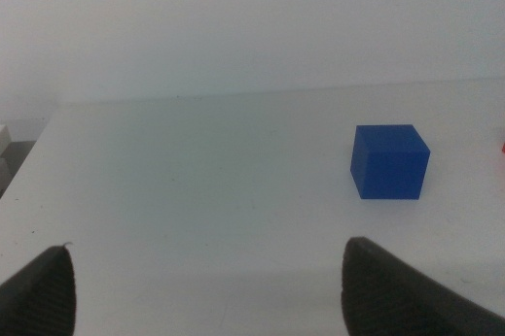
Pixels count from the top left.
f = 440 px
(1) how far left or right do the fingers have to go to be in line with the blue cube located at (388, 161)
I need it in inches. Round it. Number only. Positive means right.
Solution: +7
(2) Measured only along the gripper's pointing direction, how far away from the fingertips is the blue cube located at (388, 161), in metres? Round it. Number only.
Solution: 0.26
